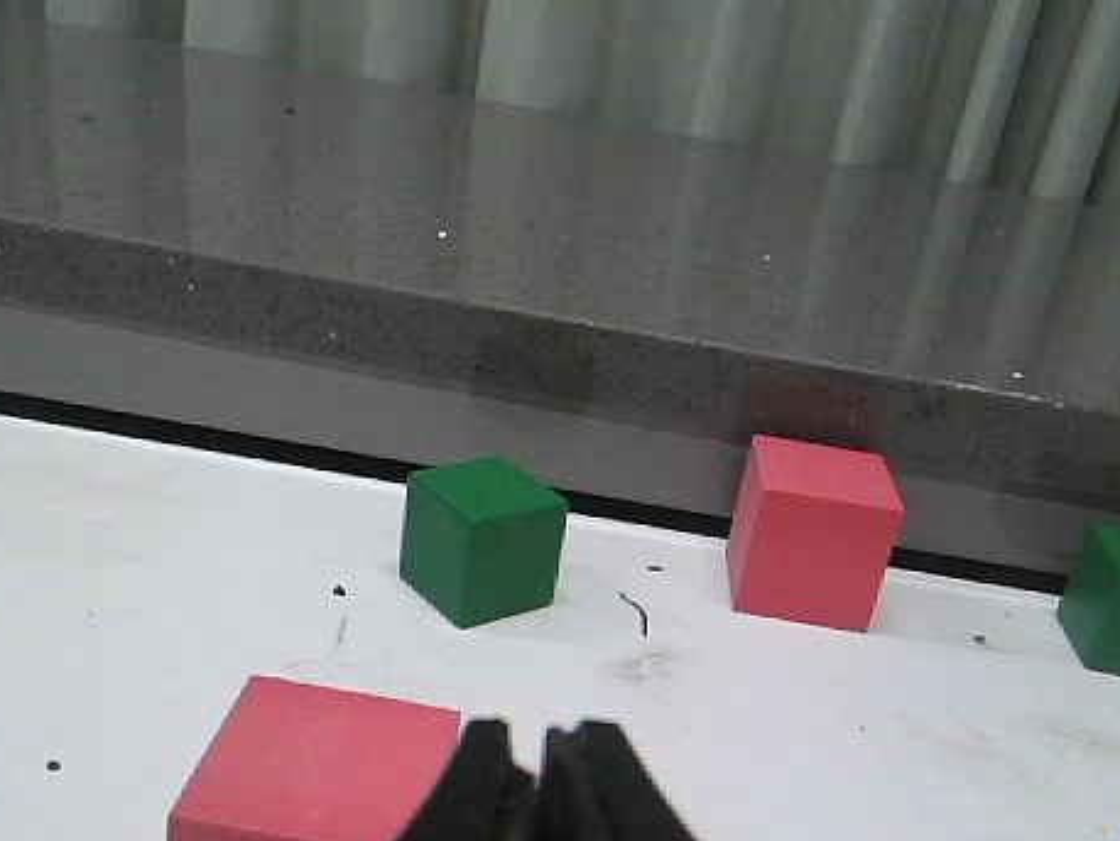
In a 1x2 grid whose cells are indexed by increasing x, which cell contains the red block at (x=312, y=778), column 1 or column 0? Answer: Column 0.
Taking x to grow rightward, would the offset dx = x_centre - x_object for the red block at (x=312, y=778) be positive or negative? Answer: Positive.
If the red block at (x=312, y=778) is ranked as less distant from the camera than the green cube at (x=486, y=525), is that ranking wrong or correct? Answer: Correct.
